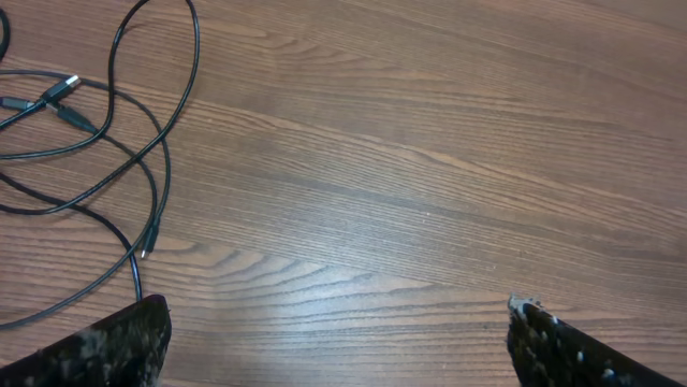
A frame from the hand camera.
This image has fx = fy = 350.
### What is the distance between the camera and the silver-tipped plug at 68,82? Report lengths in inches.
14.3

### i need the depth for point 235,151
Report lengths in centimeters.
38.8

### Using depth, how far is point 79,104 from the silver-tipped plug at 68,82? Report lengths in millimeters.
24

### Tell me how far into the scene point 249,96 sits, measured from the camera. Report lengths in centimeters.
41.5

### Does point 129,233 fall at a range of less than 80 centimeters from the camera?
yes

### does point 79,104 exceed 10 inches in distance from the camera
yes

